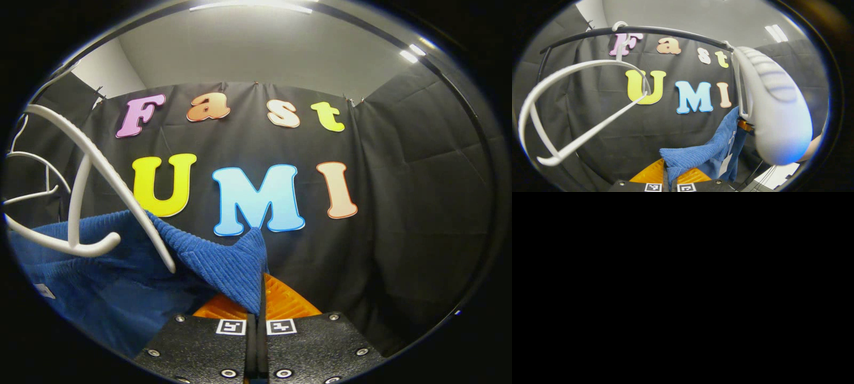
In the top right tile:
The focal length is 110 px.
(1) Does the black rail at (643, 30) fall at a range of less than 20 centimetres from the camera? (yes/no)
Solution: yes
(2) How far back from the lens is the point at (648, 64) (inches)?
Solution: 32.8 inches
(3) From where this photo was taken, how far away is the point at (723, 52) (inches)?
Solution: 44.2 inches
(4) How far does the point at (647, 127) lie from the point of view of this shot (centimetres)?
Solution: 71.3 centimetres
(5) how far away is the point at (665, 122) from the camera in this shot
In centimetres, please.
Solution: 77.4 centimetres
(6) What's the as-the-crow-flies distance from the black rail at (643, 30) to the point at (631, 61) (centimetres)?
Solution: 77.0 centimetres
